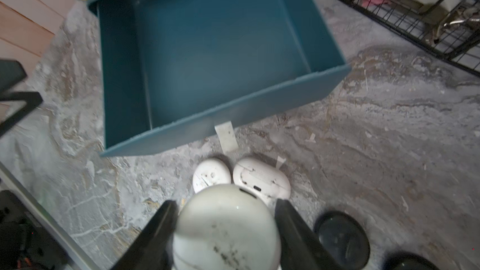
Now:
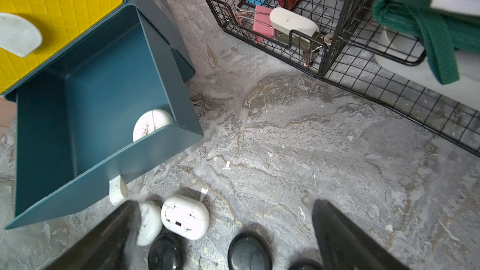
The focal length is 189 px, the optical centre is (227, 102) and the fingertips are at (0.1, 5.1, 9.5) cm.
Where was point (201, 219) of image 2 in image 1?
[285, 188]
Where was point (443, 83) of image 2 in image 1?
out of view
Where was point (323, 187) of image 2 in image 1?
[436, 181]
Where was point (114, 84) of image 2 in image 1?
[199, 21]
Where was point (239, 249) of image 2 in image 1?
[332, 227]
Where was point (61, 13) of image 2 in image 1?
out of view
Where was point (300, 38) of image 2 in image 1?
[437, 6]
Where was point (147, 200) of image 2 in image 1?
[211, 157]
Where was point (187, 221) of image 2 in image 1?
[269, 188]
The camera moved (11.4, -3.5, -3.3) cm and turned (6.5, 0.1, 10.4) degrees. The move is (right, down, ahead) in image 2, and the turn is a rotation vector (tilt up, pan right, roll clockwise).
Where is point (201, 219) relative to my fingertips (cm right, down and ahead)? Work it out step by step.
In image 1: (285, 188)
Lens distortion: small
Without the rotation = (285, 188) rotated by (-6.5, -0.1, -10.4) degrees = (305, 202)
Disparity in x = 305 - 201 = 104 px
Pixels from centre = 305 - 227 = 78 px
Depth = (focal length * move right - pixels from centre * move ahead) / disparity = (189 * 11.4 - 78 * (-3.3)) / 104 = (2154.6 - (-257.4)) / 104 = 2412 / 104 = 23.2 cm
Right of the camera ~ -3.2 cm
Down from the camera ~ 13.5 cm
From the fingertips = (right, down, depth) - fingertips = (-3.2, 13.5, 23.2) - (0.1, 5.1, 9.5) = (-3.3, 8.4, 13.7) cm
Between the fingers? no
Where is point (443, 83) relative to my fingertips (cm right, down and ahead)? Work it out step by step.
In image 1: out of view, so can't triangulate
Depth ~ 14.5 cm
Right of the camera = (x - centre x) * depth / focal length = (443 - 227) * 14.5 / 189 = 16.6 cm
Down from the camera = (y - centre y) * depth / focal length = (83 - 102) * 14.5 / 189 = -1.5 cm
From the fingertips = (right, down, depth) - fingertips = (16.6, -1.5, 14.5) - (0.1, 5.1, 9.5) = (16.5, -6.6, 5.0) cm
Between the fingers? no
